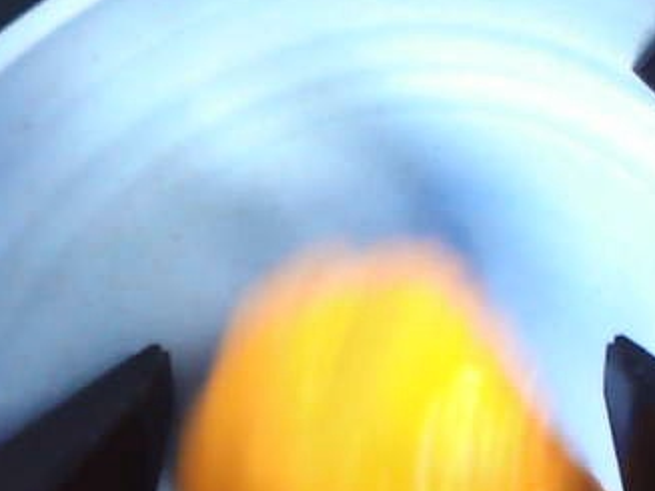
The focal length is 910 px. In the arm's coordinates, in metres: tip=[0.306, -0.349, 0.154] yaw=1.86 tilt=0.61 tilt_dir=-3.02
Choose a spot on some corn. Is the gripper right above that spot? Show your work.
Corn: at (377, 449)
Going straight down, the gripper lands at: (399, 366)
Gap right in the image ≈ -0.005 m
Gap up in the image ≈ -0.009 m
Image right, in the arm's axes = (cos(yaw), sin(yaw)) = (cos(1.86), sin(1.86)) = (-0.285, 0.958)
Image up, in the arm's axes = (-sin(yaw), cos(yaw)) = (-0.958, -0.285)
Move = gap right × image right + gap up × image up = -0.005 × (-0.285, 0.958) + (-0.009) × (-0.958, -0.285) = (0.010, -0.002) m
Goal = tip + move = (0.306, -0.349) + (0.010, -0.002) = (0.316, -0.351) m
Distance to move = √(0.010² + (-0.002)²) = 0.010 m
Lined up (within 0.02 m)? 0.010 < 0.02, so yes
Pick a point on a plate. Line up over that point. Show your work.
Plate: at (439, 49)
Going straight down, the gripper lands at: (399, 366)
Gap right in the image ≈ 0.009 m
Gap up in the image ≈ 0.051 m
Image right, in the arm's axes = (cos(yaw), sin(yaw)) = (cos(1.86), sin(1.86)) = (-0.285, 0.958)
Image up, in the arm's axes = (-sin(yaw), cos(yaw)) = (-0.958, -0.285)
Move = gap right × image right + gap up × image up = 0.009 × (-0.285, 0.958) + 0.051 × (-0.958, -0.285) = (-0.051, -0.006) m
Goal = tip + move = (0.306, -0.349) + (-0.051, -0.006) = (0.255, -0.355) m
Distance to move = √((-0.051)² + (-0.006)²) = 0.051 m
Lined up before the move (within 0.02 m)? 0.051 ≥ 0.02, so no
